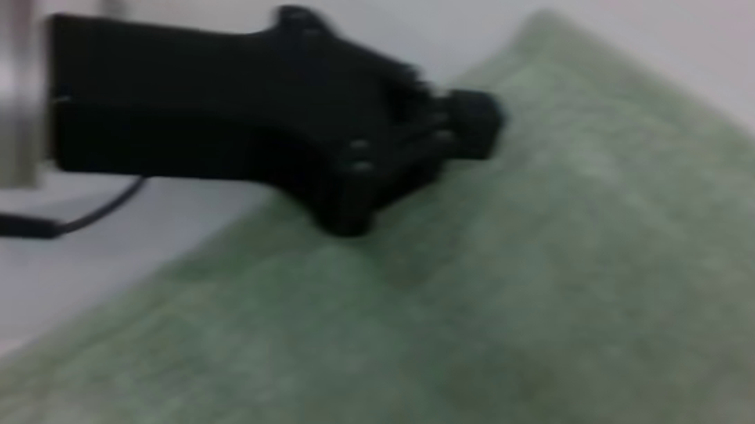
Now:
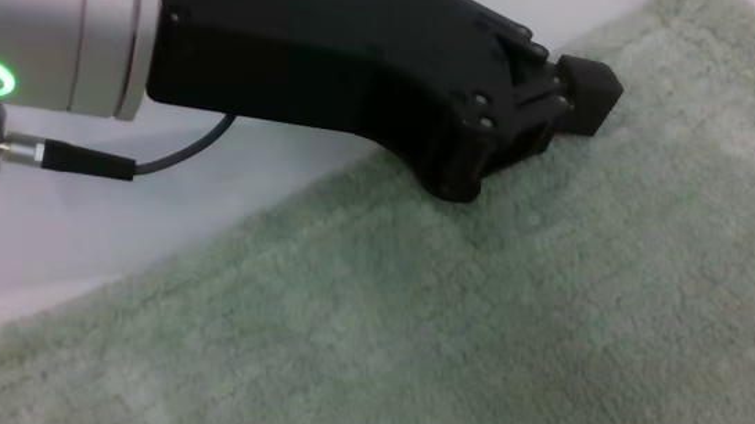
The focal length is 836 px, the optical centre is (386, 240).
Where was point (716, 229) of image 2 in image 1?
[578, 242]
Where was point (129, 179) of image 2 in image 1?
[53, 238]
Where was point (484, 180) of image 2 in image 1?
[377, 213]
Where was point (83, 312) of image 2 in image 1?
[21, 362]
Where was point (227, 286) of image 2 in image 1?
[152, 327]
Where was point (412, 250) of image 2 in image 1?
[316, 281]
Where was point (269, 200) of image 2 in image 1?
[186, 245]
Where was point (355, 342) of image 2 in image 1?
[269, 368]
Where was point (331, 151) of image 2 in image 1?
[241, 196]
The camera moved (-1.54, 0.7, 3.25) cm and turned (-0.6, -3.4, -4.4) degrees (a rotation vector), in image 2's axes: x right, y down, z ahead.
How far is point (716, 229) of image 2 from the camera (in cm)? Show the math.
In image 1: (578, 242)
Lens distortion: small
Corrected for the turn = (578, 242) rotated by (0.6, 3.4, 4.4) degrees = (631, 250)
Disparity in x = 631 - 716 = -85 px
Pixels from centre = 631 - 386 = 245 px
Depth = (focal length * move right - pixels from centre * move ahead) / disparity = (836 * (-1.54) - 245 * 3.25) / (-85) = (-1287.44 - 796.25) / (-85) = -2083.69 / (-85) = 24.5 cm
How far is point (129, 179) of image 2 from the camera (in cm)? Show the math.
In image 1: (53, 238)
Lens distortion: small
Corrected for the turn = (53, 238) rotated by (0.6, 3.4, 4.4) degrees = (111, 206)
Disparity in y = 206 - 179 = 27 px
Pixels from centre = 206 - 240 = -34 px
Depth = (focal length * move down - pixels from centre * move ahead) / disparity = (836 * 0.7 - (-34) * 3.25) / 27 = (585.2 - (-110.5)) / 27 = 695.7 / 27 = 25.8 cm
